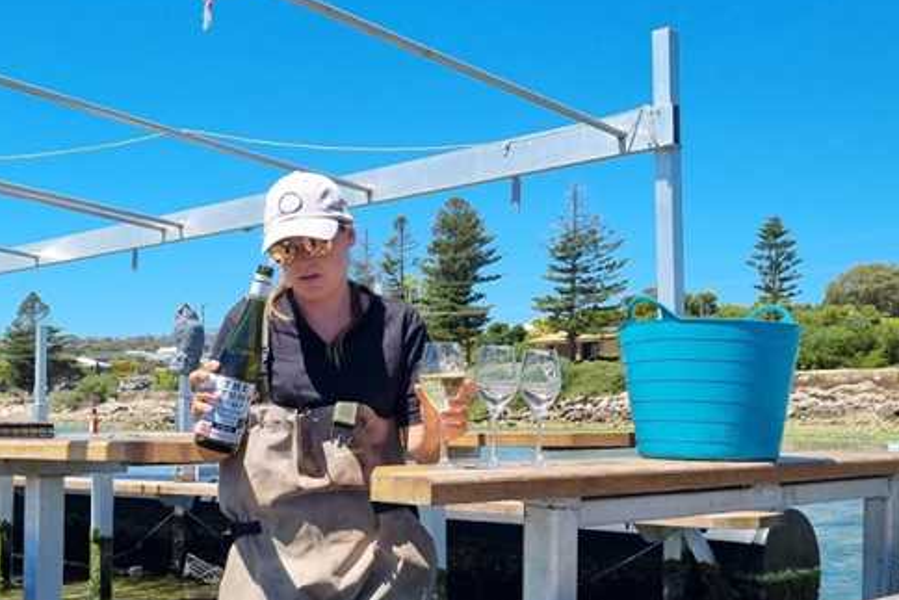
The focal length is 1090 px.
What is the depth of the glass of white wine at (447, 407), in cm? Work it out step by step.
Edges: (428, 342), (448, 456)
Real size ≈ 23.0 cm
Size in the image = √((448 − 428)² + (456 − 342)²) = 116 px
Distance from the camera = focal length × real size / size in the image = 1090 × 23.0 / 116 = 216.1 cm
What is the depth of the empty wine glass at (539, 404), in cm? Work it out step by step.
Edges: (542, 349), (535, 462)
Real size ≈ 25.3 cm
Size in the image = √((542 − 535)² + (462 − 349)²) = 113 px
Distance from the camera = focal length × real size / size in the image = 1090 × 25.3 / 113 = 244.0 cm
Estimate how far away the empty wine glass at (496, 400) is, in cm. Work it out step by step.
Edges: (496, 345), (496, 464)
Real size ≈ 26.4 cm
Size in the image = 464 − 345 = 119 px
Distance from the camera = focal length × real size / size in the image = 1090 × 26.4 / 119 = 241.8 cm
